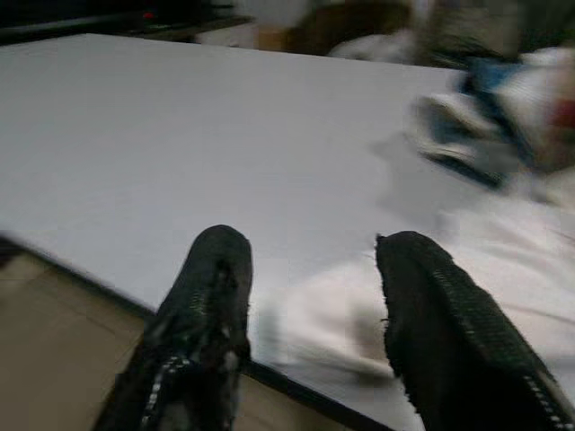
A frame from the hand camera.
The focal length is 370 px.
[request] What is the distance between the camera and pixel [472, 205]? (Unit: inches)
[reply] 11.0
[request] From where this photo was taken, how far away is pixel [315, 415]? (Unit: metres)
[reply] 0.155
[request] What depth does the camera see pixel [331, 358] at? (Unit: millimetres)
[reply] 156
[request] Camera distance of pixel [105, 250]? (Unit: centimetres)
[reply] 24.8
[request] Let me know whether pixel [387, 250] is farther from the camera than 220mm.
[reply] no
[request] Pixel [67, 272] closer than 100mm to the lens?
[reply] no
